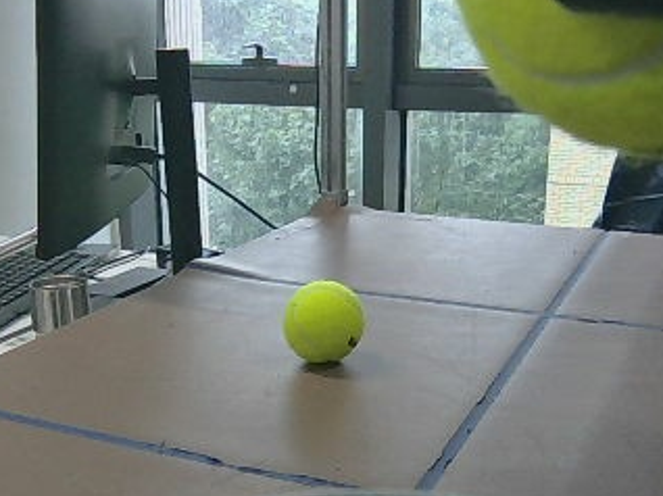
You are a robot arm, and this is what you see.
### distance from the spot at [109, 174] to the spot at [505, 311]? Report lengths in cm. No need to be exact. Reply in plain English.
The 3D distance between the spot at [109, 174] and the spot at [505, 311] comes to 52cm.

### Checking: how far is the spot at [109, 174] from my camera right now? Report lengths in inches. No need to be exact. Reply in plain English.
Looking through the camera, the spot at [109, 174] is about 46in away.

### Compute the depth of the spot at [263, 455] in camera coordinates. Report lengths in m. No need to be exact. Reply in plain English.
From the lens, the spot at [263, 455] is about 0.63m away.

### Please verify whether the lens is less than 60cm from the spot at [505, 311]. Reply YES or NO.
NO

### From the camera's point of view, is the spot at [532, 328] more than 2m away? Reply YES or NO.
NO

